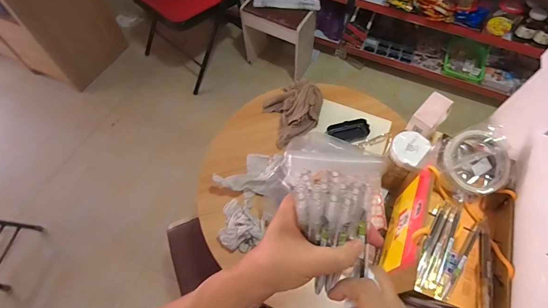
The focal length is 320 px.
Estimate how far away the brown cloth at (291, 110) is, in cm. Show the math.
Endpoints: (307, 80), (279, 149)
Real size ≈ 19.6 cm
Size in pixels = √((307 − 279)² + (149 − 80)²) = 74 px
Distance from the camera = focal length × real size ÷ size in pixels = 320 × 19.6 ÷ 74 = 84.8 cm
